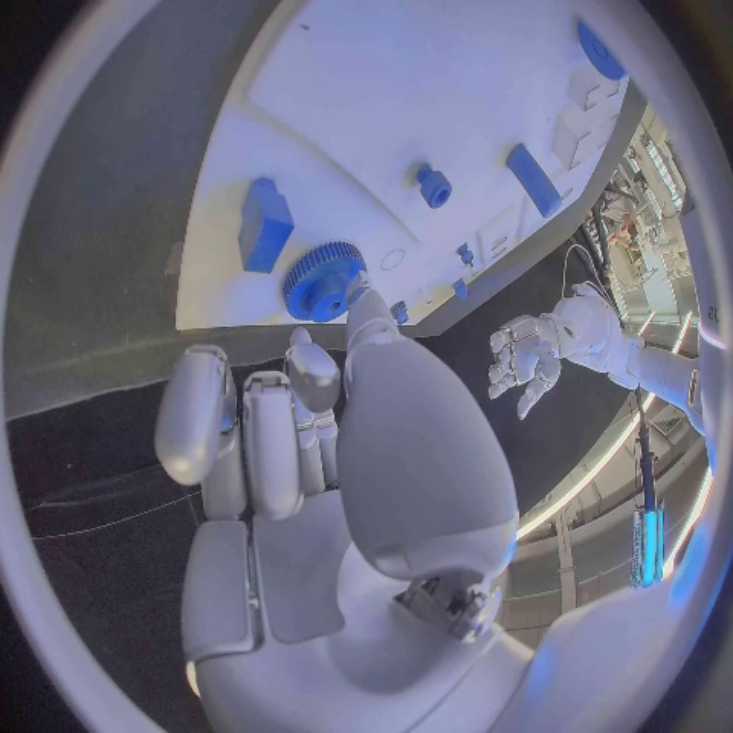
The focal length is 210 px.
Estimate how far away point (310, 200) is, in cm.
8.4
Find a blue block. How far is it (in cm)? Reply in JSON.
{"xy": [268, 225], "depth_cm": 5.7}
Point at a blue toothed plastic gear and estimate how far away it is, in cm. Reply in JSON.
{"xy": [313, 289], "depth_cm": 12.0}
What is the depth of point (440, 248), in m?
0.179
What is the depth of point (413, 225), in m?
0.115
